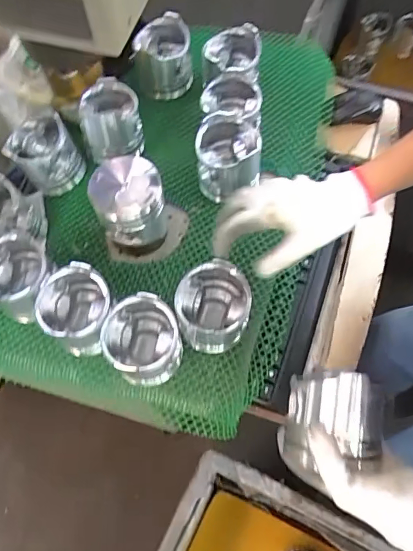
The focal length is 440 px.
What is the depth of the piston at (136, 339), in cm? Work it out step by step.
Endpoints: (141, 292), (141, 386)
Actual size ≈ 11.6 cm
Size in the image = 386 - 292 = 94 px
Distance = focal length × actual size / size in the image = 440 × 11.6 / 94 = 54.3 cm
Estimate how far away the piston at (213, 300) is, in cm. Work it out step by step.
Endpoints: (215, 258), (215, 355)
Actual size ≈ 12.1 cm
Size in the image = 355 - 258 = 97 px
Distance = focal length × actual size / size in the image = 440 × 12.1 / 97 = 54.9 cm
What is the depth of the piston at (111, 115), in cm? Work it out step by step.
Endpoints: (101, 77), (101, 162)
Actual size ≈ 13.1 cm
Size in the image = 162 - 77 = 85 px
Distance = focal length × actual size / size in the image = 440 × 13.1 / 85 = 67.8 cm
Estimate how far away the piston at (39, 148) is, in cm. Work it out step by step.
Endpoints: (24, 122), (68, 192)
Actual size ≈ 12.6 cm
Size in the image = √((68 - 24)² + (192 - 122)²) = 83 px
Distance = focal length × actual size / size in the image = 440 × 12.6 / 83 = 66.8 cm
